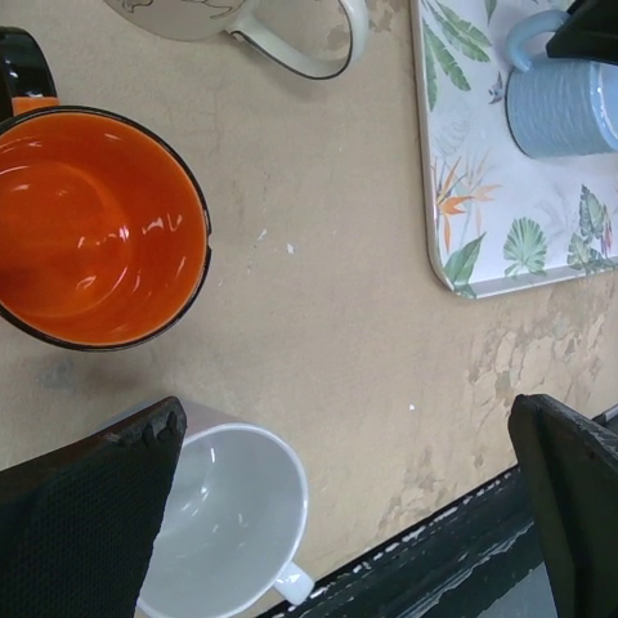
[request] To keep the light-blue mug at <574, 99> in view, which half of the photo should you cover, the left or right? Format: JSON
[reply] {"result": "left"}
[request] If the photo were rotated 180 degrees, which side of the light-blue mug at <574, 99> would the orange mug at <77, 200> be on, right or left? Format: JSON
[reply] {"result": "right"}
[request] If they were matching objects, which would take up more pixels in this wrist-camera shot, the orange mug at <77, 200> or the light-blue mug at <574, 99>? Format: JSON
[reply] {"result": "the orange mug"}
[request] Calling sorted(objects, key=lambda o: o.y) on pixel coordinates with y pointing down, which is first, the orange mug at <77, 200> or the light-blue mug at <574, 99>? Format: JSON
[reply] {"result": "the light-blue mug"}
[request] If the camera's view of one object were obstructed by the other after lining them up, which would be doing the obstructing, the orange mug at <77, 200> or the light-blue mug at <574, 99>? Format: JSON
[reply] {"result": "the orange mug"}
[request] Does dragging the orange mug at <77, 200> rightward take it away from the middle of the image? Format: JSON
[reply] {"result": "no"}
